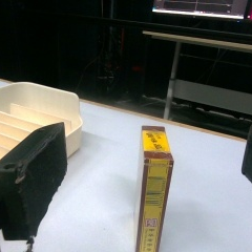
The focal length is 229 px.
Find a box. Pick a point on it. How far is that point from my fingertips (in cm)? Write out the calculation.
Where the fingertips would meet: at (149, 139), depth ≈ 11.2 cm
Box: at (153, 186), depth ≈ 19.2 cm
Forward = object depth - fingertip depth = 19.2 - 11.2 = 8.0 cm
Right of the fingertips ≈ 1.0 cm
Down from the fingertips ≈ 4.5 cm
Distance = sqrt(forward^2 + right^2 + down^2) = sqrt(8.0^2 + 1.0^2 + 4.5^2) = 9.2 cm
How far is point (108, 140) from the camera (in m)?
0.43
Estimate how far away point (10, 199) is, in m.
0.06
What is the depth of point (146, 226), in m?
0.21
